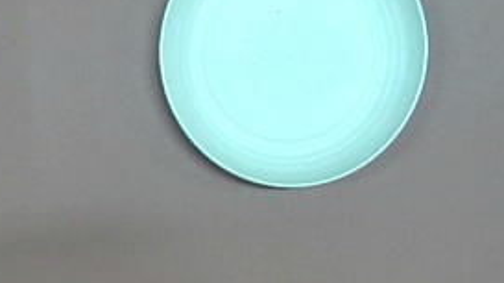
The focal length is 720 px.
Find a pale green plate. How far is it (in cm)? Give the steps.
Position in the image: (292, 45)
Edges: (161, 49), (427, 49)
Size in the image = 427 − 161 = 266 px
True size ≈ 22.7 cm
Distance from the camera = focal length × true size ÷ size in the image = 720 × 22.7 ÷ 266 = 61.4 cm
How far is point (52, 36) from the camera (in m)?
0.615
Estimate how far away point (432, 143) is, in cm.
63.4
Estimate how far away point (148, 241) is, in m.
0.639
